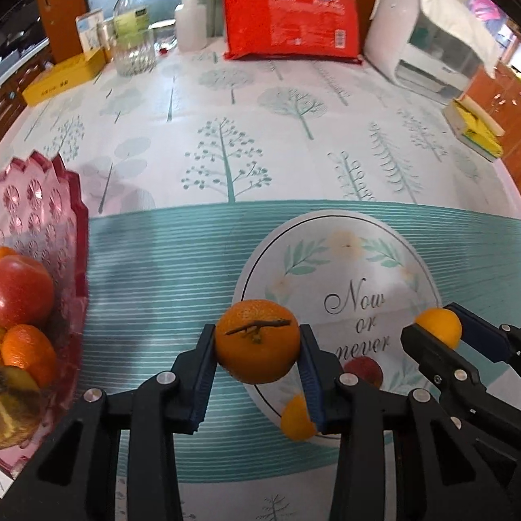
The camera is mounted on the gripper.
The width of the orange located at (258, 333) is four centimetres.
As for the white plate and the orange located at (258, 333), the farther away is the white plate.
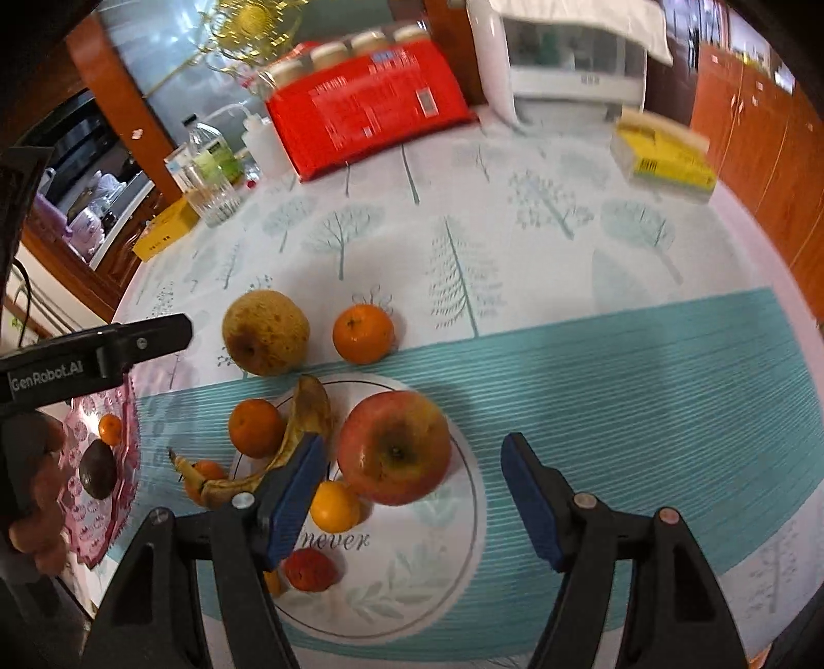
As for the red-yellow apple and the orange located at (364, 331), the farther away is the orange.
